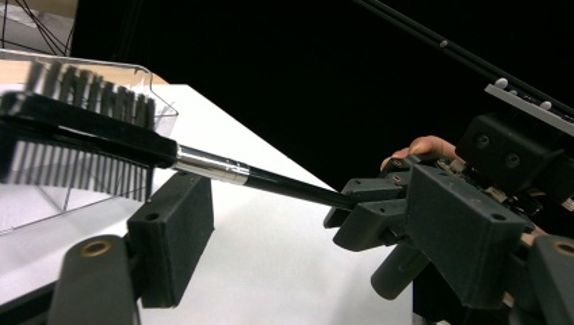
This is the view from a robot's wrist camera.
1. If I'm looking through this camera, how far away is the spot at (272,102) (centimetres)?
Approx. 104.1 centimetres.
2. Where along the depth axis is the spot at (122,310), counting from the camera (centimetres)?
Approx. 4.7 centimetres.
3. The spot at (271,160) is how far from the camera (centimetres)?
Approx. 47.4 centimetres.
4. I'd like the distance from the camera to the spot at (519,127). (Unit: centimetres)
Approx. 15.6 centimetres.
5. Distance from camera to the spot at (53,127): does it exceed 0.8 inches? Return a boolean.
True
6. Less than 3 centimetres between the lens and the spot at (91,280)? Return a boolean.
False
